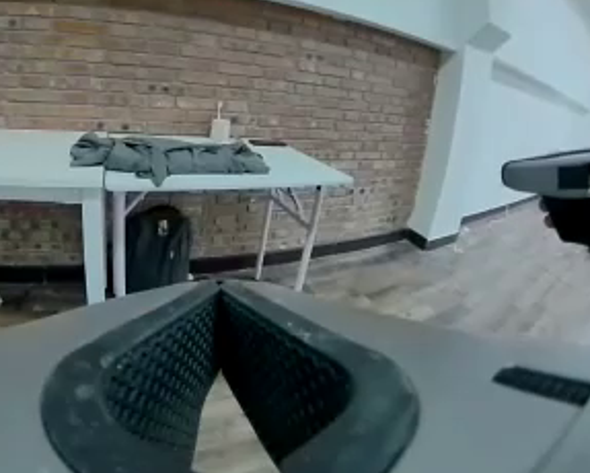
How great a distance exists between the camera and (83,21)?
794 millimetres

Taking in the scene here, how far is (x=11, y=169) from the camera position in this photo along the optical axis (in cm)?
55.7

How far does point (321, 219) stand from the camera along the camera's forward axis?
1.931m

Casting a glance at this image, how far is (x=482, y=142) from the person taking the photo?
2.527 metres

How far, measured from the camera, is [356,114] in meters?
1.718

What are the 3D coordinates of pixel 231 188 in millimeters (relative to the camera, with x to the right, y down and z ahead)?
(-172, -129, 839)

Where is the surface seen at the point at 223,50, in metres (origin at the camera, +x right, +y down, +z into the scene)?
(-0.289, -0.804, 1.156)

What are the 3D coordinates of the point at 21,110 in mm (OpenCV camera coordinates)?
(-1058, -430, 831)

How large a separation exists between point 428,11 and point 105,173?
1948 mm

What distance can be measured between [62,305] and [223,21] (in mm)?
1469

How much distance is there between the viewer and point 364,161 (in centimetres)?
191.3

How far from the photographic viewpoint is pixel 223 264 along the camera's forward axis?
169.9 centimetres

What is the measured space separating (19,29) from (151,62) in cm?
56.7

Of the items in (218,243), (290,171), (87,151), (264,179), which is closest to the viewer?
(87,151)

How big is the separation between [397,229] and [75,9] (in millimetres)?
2423

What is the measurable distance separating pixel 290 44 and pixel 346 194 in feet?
3.164

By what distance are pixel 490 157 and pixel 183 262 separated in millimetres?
2769

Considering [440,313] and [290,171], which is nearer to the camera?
[290,171]

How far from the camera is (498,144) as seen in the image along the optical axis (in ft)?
8.972

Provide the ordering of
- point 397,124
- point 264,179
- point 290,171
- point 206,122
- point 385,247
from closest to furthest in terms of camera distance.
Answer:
point 264,179 → point 290,171 → point 206,122 → point 397,124 → point 385,247

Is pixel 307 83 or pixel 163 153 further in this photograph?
pixel 307 83

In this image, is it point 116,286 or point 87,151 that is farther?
point 116,286

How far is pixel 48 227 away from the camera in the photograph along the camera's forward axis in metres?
1.124
